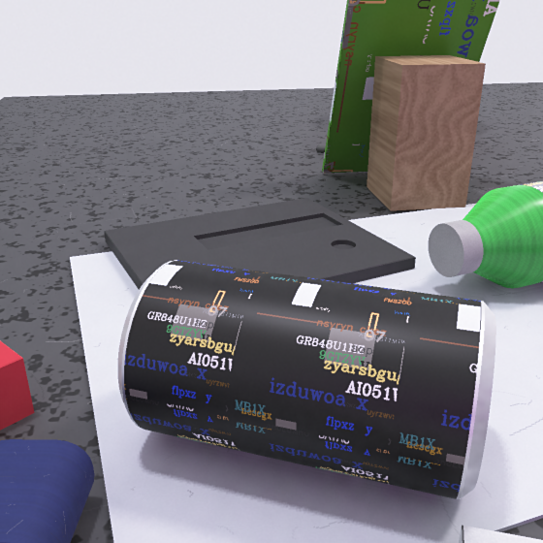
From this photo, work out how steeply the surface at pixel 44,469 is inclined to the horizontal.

7°

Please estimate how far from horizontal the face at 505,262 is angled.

79°

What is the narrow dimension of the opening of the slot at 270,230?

0.027m

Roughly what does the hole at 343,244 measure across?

0.016m

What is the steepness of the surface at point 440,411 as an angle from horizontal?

65°

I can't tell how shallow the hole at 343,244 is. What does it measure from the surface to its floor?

0.003m

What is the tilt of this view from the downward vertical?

65°

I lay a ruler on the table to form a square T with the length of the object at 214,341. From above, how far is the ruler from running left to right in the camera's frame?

72°

